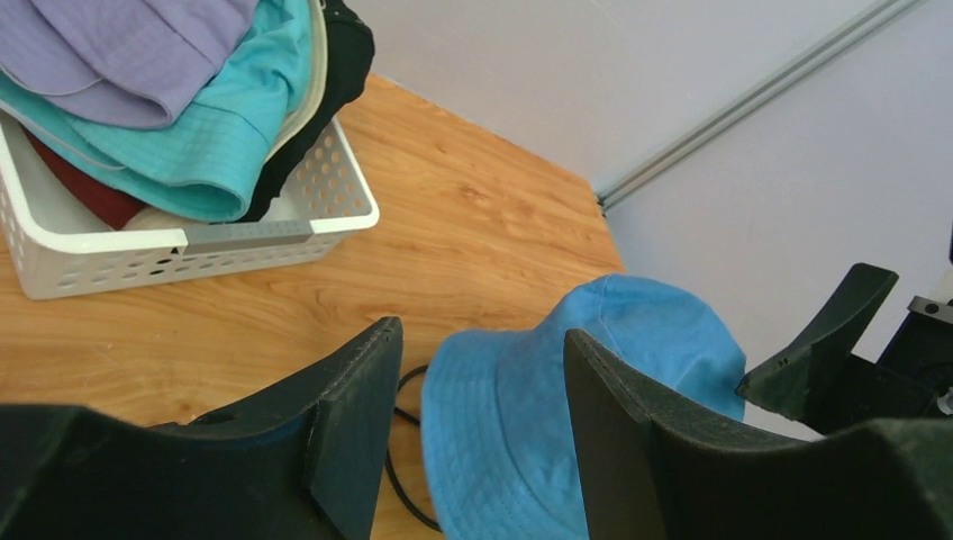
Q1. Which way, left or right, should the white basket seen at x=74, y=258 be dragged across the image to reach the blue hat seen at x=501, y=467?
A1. right

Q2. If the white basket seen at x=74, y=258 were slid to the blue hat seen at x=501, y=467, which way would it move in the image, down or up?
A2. down

